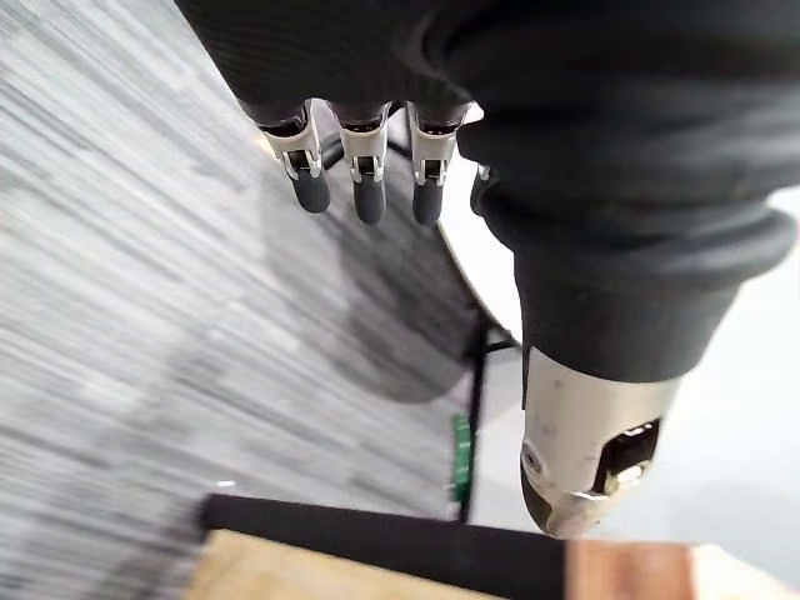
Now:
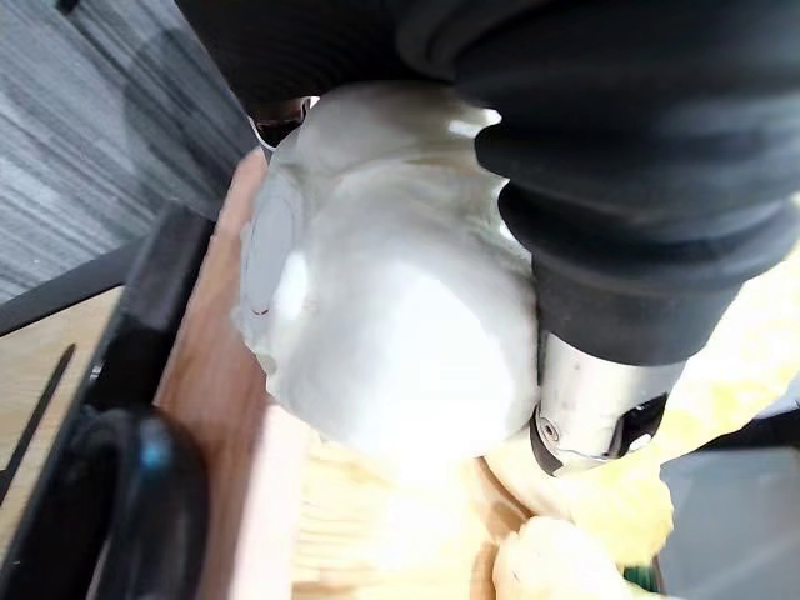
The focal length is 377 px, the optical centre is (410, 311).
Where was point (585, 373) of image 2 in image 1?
moved
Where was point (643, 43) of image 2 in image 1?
on the gripper
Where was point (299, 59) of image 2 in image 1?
on the gripper
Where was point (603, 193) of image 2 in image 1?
on the gripper
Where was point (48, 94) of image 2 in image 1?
[286, 272]
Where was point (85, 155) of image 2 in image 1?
[312, 314]
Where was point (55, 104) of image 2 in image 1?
[291, 279]
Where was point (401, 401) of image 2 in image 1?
out of view
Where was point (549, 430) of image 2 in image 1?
on the gripper
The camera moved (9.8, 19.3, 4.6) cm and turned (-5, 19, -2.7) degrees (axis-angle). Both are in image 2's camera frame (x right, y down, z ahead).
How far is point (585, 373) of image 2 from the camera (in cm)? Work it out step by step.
Same point in image 1: it moved, so can't triangulate
Depth by eye ~ 6.9 cm
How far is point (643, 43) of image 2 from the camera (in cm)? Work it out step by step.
Same point in image 1: it moves with the camera, so can't triangulate
Depth by eye ~ 4.0 cm
